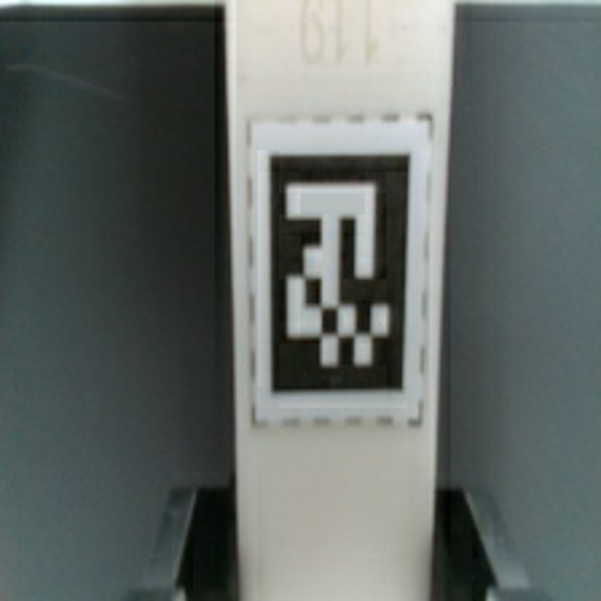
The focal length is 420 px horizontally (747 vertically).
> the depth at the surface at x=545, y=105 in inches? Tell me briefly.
The camera is 4.9 inches from the surface at x=545, y=105.
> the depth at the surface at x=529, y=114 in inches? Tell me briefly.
The camera is 4.9 inches from the surface at x=529, y=114.
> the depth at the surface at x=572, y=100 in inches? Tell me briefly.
The camera is 4.9 inches from the surface at x=572, y=100.
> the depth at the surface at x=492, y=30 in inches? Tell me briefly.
The camera is 4.8 inches from the surface at x=492, y=30.
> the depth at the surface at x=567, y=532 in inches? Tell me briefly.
The camera is 5.4 inches from the surface at x=567, y=532.
